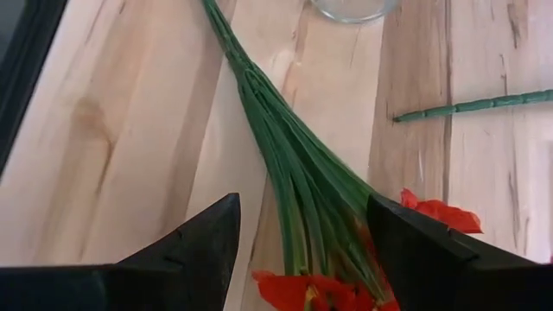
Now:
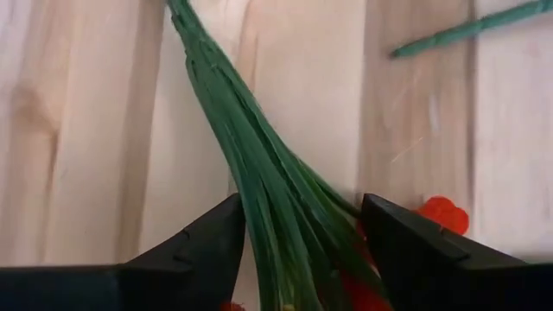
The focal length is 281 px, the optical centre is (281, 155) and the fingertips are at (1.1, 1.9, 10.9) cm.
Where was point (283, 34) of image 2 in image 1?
[316, 92]
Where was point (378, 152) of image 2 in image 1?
[380, 187]
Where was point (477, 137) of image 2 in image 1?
[449, 186]
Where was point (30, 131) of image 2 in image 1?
[90, 136]
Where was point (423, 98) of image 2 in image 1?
[414, 152]
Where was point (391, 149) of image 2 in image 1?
[390, 187]
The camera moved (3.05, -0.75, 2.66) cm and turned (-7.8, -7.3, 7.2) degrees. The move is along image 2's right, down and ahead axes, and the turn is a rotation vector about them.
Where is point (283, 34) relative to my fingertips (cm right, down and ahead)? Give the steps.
Match in image 1: (316, 92)
Lens distortion: small
Without the rotation = (316, 92) rotated by (7.8, 7.3, -7.2) degrees = (344, 42)
Shift in x = 344 - 283 = 61 px
Pixels from centre = 344 - 281 = 63 px
Depth = (focal length × move right - pixels from centre × move ahead) / shift = (281 × 3.05 - 63 × 2.66) / 61 = (857.05 - 167.58) / 61 = 689.47 / 61 = 11.3 cm
Right of the camera = (x - centre x) × depth / focal length = (283 - 281) × 11.3 / 281 = 0.1 cm
Down from the camera = (y - centre y) × depth / focal length = (34 - 155) × 11.3 / 281 = -4.9 cm
From the fingertips = (right, down, depth) - fingertips = (0.1, -4.9, 11.3) - (1.1, 1.9, 10.9) = (-1.0, -6.8, 0.4) cm
Would closing now pinch that exact spot? no
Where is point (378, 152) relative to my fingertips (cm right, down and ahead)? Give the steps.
Match in image 1: (380, 187)
Lens distortion: small
Without the rotation = (380, 187) rotated by (7.8, 7.3, -7.2) degrees = (423, 134)
Shift in x = 423 - 378 = 45 px
Pixels from centre = 423 - 281 = 142 px
Depth = (focal length × move right - pixels from centre × move ahead) / shift = (281 × 3.05 - 142 × 2.66) / 45 = (857.05 - 377.72) / 45 = 479.33 / 45 = 10.7 cm
Right of the camera = (x - centre x) × depth / focal length = (378 - 281) × 10.7 / 281 = 3.7 cm
Down from the camera = (y - centre y) × depth / focal length = (152 - 155) × 10.7 / 281 = -0.1 cm
From the fingertips = (right, down, depth) - fingertips = (3.7, -0.1, 10.7) - (1.1, 1.9, 10.9) = (2.6, -2.0, -0.2) cm
Would closing now pinch that exact spot? no
